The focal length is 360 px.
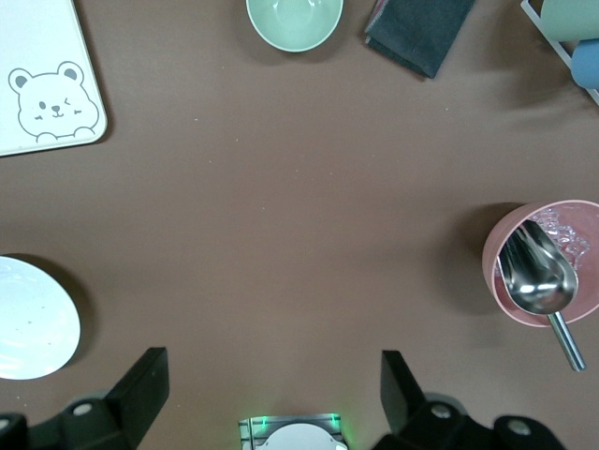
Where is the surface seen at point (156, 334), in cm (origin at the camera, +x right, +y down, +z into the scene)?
(-25.5, 18.9, 63.4)

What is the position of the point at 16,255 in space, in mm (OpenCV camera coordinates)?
(-464, 47, 583)

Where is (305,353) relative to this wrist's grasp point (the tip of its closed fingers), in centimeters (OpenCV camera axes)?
(1.7, 17.1, 49.2)

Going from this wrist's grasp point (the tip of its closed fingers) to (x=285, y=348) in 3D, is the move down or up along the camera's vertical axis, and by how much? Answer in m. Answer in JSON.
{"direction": "down", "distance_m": 0.159}

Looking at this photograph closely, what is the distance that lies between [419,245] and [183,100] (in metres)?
0.43

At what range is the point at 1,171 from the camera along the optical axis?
0.54 metres

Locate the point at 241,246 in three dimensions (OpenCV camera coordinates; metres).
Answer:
(-0.098, 0.032, 0.592)

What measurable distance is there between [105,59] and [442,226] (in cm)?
56.7

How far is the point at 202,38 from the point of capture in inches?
19.81

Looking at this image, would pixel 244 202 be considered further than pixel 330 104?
Yes

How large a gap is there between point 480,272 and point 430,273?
0.292 feet

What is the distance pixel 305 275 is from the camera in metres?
0.61

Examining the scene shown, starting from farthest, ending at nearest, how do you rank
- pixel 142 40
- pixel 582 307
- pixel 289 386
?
1. pixel 289 386
2. pixel 582 307
3. pixel 142 40

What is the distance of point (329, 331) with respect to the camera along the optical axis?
2.115 ft

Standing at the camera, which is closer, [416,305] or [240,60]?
[240,60]

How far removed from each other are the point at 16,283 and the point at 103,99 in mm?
337

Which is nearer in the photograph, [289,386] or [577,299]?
[577,299]

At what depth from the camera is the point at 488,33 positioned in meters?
0.51

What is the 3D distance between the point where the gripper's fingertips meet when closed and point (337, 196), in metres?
0.43

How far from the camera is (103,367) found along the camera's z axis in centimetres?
65.0

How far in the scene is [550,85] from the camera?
0.54 metres

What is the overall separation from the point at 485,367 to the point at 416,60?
56.0 centimetres

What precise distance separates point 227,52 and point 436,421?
52.7cm

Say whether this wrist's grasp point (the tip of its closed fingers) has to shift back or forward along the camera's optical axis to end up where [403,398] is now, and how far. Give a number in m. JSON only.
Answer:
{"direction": "back", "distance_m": 0.048}

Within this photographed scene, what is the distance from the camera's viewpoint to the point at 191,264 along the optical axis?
1.965ft

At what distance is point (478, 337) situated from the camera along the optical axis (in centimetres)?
66.1

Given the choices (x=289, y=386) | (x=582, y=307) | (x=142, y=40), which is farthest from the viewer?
(x=289, y=386)
